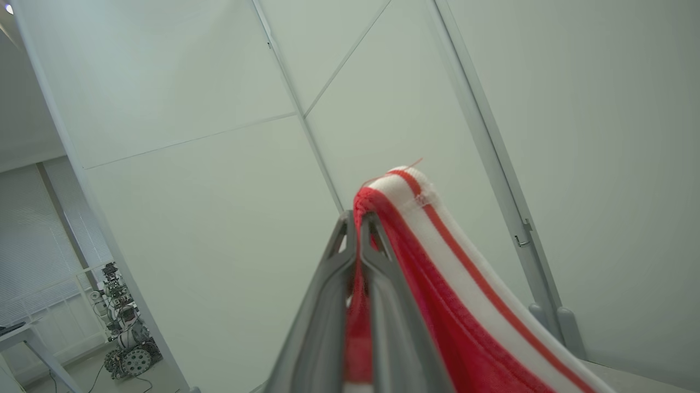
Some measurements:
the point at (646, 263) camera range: 18.6 in
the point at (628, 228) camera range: 18.8 in
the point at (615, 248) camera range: 19.9 in
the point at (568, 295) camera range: 24.2 in
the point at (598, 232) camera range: 20.5 in
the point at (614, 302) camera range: 21.3 in
